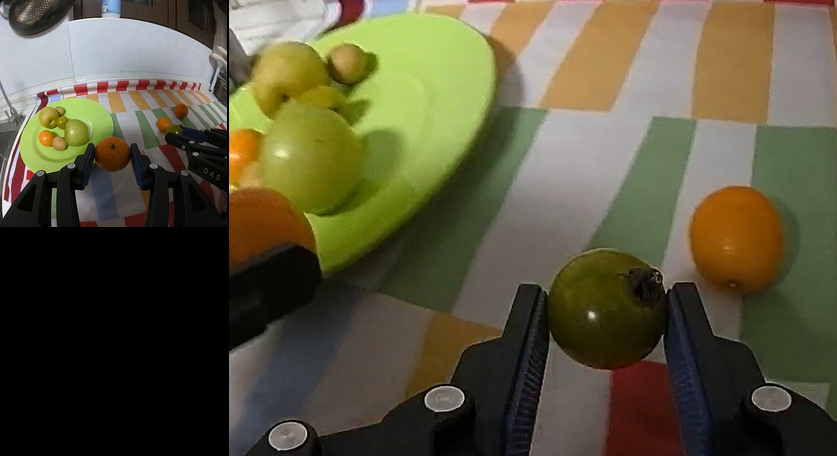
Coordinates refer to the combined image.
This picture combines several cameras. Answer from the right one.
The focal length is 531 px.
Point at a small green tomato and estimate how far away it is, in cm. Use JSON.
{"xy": [606, 319], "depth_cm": 10.6}
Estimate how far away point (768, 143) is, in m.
0.218
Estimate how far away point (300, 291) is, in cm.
12.1
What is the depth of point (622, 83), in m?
0.263
